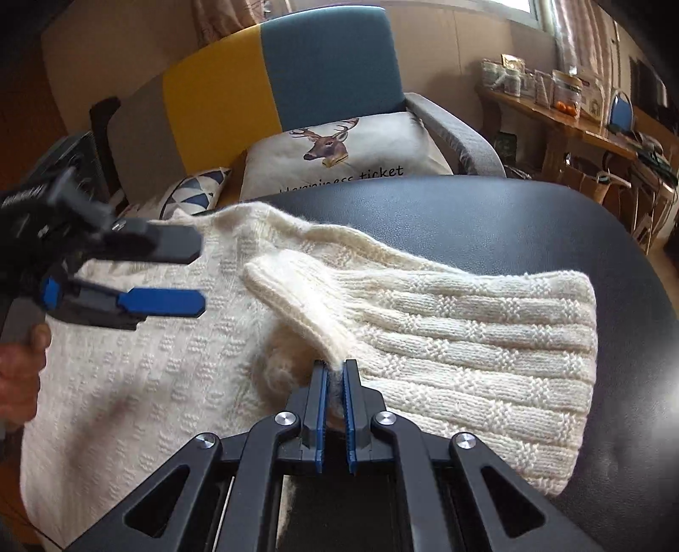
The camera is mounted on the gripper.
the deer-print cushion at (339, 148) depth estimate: 518 millimetres
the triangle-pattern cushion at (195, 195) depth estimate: 616 millimetres
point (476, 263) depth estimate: 181 millimetres
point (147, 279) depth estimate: 232 millimetres
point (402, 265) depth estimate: 174 millimetres
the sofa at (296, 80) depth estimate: 548 millimetres
